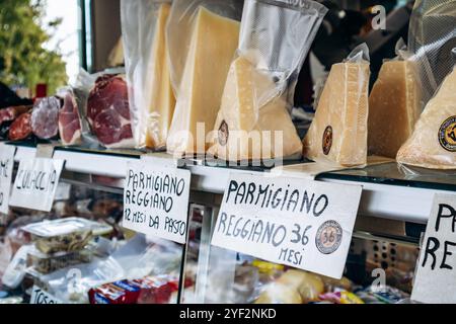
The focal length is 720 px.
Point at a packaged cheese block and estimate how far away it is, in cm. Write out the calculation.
Pixel: (203, 82)
Endpoints: (182, 154), (219, 15)
Span in the image = sqrt((219 - 182)^2 + (154 - 15)^2) = 144 px
Physical span: about 24.0 cm
Distance = focal length * physical span / span in the image = 720 * 24.0 / 144 = 120.0 cm
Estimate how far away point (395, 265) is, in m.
1.41
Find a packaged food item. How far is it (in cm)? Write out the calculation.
Pixel: (343, 114)
Endpoints: (331, 163), (359, 46)
Span in the image = sqrt((359 - 331)^2 + (163 - 46)^2) = 120 px
Physical span: about 17.0 cm
Distance = focal length * physical span / span in the image = 720 * 17.0 / 120 = 102.0 cm
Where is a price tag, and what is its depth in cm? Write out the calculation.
Pixel: (289, 221)
Endpoints: (219, 213), (352, 230)
Span in the image = sqrt((352 - 219)^2 + (230 - 213)^2) = 134 px
Physical span: about 17.7 cm
Distance = focal length * physical span / span in the image = 720 * 17.7 / 134 = 95.1 cm
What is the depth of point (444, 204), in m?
0.83
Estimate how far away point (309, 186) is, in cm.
93.3
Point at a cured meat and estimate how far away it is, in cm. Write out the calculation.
Pixel: (110, 112)
Endpoints: (104, 75), (116, 147)
Span in the image = sqrt((116 - 104)^2 + (147 - 75)^2) = 73 px
Physical span: about 13.7 cm
Distance = focal length * physical span / span in the image = 720 * 13.7 / 73 = 135.1 cm
